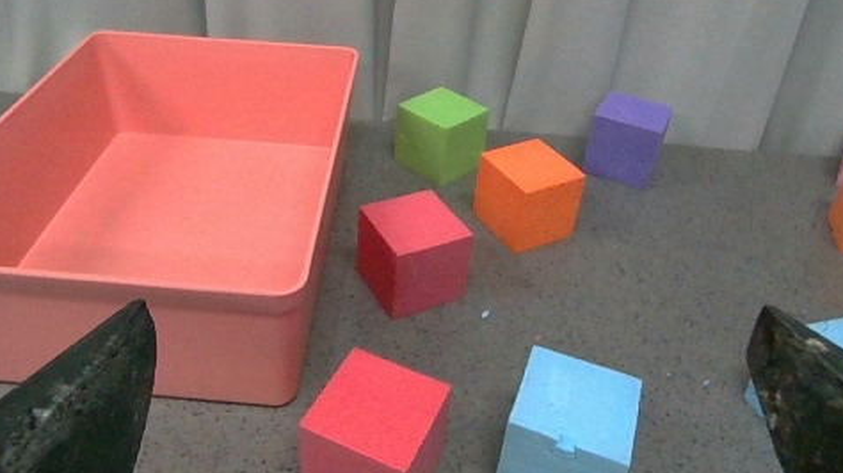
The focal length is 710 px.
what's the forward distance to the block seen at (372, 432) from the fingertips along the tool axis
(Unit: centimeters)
16.4 cm from the fingertips.
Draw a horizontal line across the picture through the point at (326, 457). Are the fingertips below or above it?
The fingertips appear above the point at (326, 457) in the picture.
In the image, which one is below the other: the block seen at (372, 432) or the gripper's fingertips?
In the image, the block seen at (372, 432) is below the gripper's fingertips.
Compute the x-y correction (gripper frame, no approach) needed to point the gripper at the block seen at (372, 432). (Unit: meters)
The gripper should go 0.014 m to the left and 0.206 m down.
